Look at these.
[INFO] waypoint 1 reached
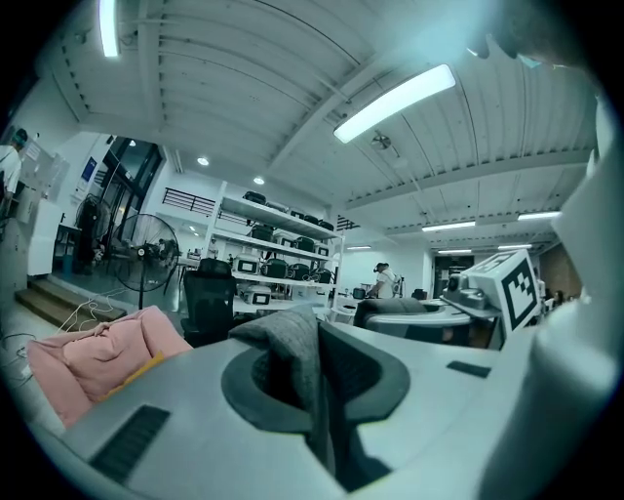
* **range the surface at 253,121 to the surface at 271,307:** 2.46 m
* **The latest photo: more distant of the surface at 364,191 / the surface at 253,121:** The surface at 364,191
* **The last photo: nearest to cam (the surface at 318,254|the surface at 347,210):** The surface at 318,254
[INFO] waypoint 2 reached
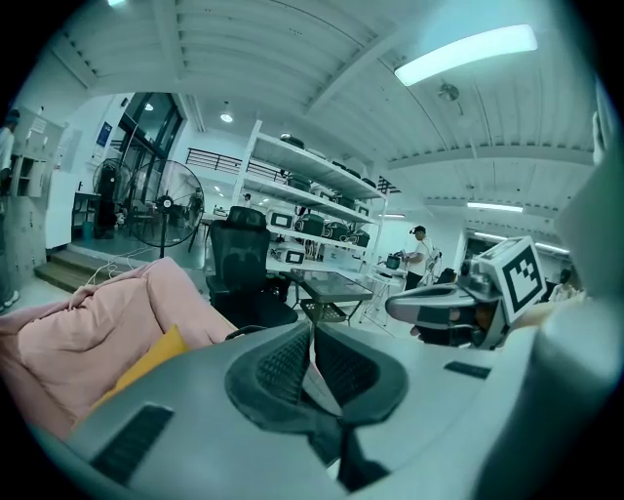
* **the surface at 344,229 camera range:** 1.97 m
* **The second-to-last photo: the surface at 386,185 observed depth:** 2.44 m
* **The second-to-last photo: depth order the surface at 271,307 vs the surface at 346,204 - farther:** The surface at 346,204
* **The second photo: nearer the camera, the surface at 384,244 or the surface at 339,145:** The surface at 339,145
